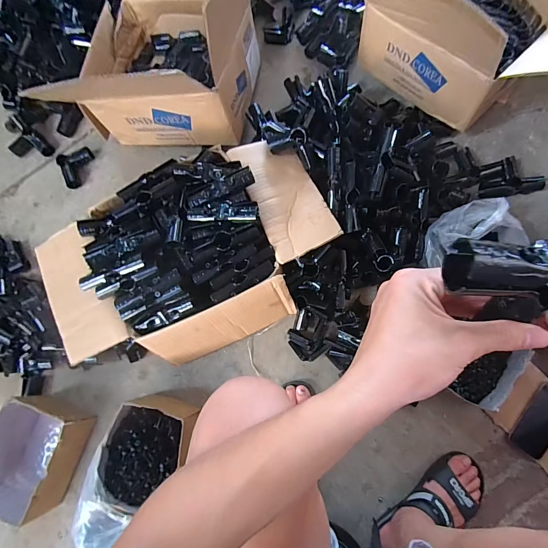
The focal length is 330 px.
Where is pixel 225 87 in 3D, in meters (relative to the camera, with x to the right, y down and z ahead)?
(-0.092, -0.369, 0.715)

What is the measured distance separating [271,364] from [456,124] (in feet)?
2.215

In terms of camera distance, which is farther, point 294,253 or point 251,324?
point 251,324

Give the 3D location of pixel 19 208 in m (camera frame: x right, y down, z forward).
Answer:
(-0.625, -0.154, 0.904)

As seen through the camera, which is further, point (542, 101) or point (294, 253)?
point (542, 101)

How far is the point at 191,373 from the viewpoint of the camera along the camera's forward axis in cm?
74.1

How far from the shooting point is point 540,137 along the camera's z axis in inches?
29.54

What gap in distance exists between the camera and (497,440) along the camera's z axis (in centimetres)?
60.3

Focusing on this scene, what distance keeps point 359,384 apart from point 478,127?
83.1 centimetres

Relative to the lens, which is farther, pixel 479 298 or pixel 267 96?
pixel 267 96

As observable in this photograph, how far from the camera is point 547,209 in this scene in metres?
0.705

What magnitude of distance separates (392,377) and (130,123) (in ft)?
2.673

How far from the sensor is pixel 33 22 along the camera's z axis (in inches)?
35.15

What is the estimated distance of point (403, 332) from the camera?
0.208 m

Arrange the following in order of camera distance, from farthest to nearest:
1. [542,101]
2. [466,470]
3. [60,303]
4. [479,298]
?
1. [542,101]
2. [60,303]
3. [466,470]
4. [479,298]

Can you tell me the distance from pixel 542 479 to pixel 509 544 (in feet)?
1.129

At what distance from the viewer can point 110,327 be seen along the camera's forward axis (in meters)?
0.652

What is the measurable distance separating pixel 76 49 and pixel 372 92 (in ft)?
2.409

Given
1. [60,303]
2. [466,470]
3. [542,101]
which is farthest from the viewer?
[542,101]

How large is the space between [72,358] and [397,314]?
664mm

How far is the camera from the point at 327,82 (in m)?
0.687

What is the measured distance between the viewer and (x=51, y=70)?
0.942 m

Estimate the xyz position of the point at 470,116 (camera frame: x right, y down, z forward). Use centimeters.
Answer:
(42.5, -33.3, 70.4)
